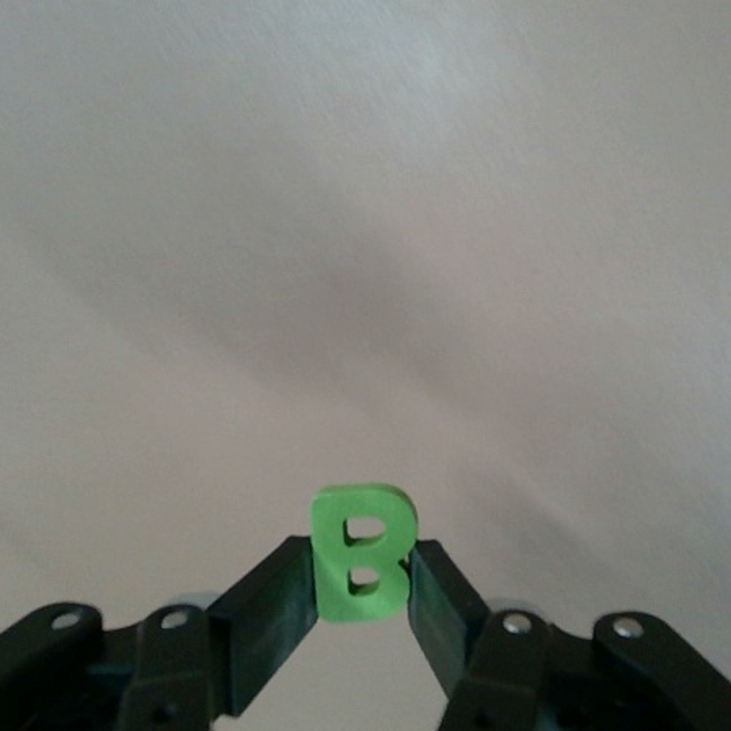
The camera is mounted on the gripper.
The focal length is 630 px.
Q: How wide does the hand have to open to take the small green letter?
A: 0.021 metres
